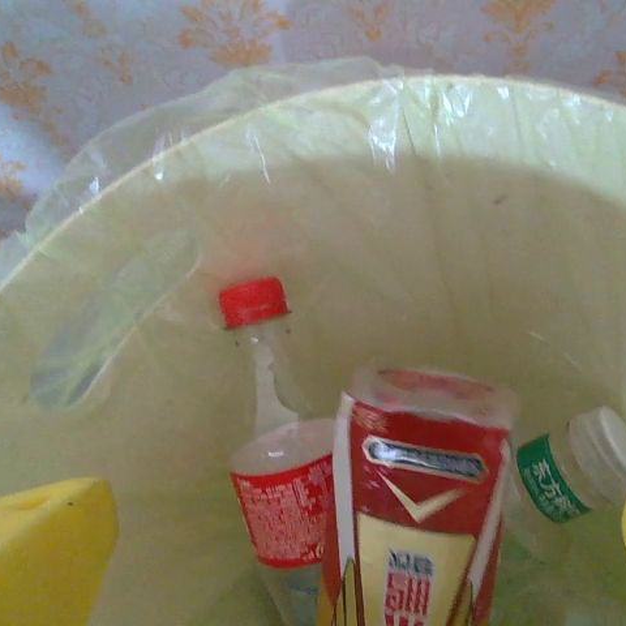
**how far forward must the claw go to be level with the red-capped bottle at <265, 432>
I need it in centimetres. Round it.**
12 cm

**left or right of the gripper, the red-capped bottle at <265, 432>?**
Left

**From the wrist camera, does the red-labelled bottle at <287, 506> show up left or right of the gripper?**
Left

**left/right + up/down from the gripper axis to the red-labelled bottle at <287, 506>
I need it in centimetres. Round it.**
Left 3 cm, down 10 cm

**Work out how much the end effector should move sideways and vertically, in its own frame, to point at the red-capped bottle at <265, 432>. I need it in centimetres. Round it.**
Left 5 cm, down 8 cm

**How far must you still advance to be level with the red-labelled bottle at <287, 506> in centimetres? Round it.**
9 cm

